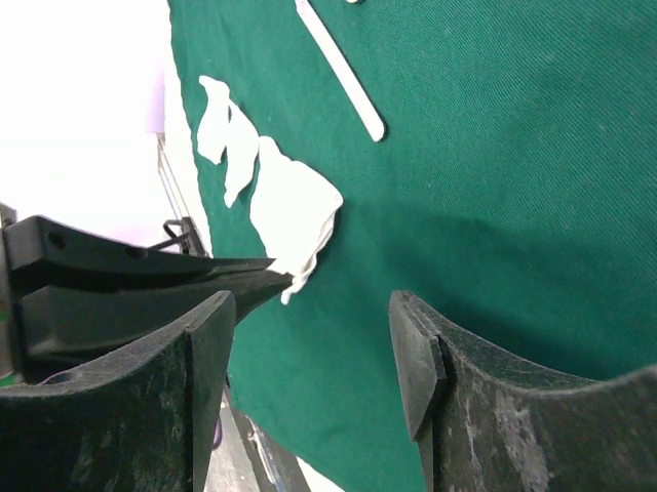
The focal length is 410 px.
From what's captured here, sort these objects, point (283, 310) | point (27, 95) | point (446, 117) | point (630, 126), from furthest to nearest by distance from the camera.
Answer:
point (27, 95), point (283, 310), point (446, 117), point (630, 126)

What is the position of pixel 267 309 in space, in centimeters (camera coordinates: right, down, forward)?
(-4.8, 4.6, 30.5)

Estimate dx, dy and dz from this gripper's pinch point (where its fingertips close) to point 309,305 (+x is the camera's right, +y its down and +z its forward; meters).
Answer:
(-0.006, 0.017, 0.096)

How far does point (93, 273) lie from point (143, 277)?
0.067 feet

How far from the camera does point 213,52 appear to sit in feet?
1.112

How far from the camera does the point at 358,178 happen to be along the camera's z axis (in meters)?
0.187

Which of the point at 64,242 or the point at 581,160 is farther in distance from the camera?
the point at 64,242

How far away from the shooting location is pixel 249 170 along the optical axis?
0.974 ft

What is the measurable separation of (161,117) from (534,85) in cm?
61.4

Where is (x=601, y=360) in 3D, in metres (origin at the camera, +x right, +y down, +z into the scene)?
(0.071, 0.030, 0.105)

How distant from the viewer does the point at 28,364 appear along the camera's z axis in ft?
0.416

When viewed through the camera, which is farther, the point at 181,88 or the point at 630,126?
the point at 181,88

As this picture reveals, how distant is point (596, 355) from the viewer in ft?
0.347

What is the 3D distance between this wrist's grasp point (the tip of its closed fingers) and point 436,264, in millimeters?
48

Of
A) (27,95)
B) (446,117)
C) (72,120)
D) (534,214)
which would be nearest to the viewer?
(534,214)

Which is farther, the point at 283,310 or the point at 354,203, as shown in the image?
the point at 283,310

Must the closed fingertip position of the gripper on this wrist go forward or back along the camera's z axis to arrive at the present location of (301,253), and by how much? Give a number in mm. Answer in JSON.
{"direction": "forward", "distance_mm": 73}

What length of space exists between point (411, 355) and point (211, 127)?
29.9 cm

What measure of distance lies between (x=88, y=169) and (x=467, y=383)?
27.17 inches

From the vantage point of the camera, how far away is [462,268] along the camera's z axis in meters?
0.141

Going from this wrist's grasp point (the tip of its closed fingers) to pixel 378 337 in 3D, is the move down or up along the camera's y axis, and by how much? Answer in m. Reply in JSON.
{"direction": "down", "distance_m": 0.024}

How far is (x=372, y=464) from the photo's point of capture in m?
0.207

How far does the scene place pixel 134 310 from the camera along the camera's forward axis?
0.160m

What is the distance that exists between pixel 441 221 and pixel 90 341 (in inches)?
5.14

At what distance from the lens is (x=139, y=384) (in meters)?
0.073

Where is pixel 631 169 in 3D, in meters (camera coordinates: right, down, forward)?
(0.071, -0.018, 0.094)
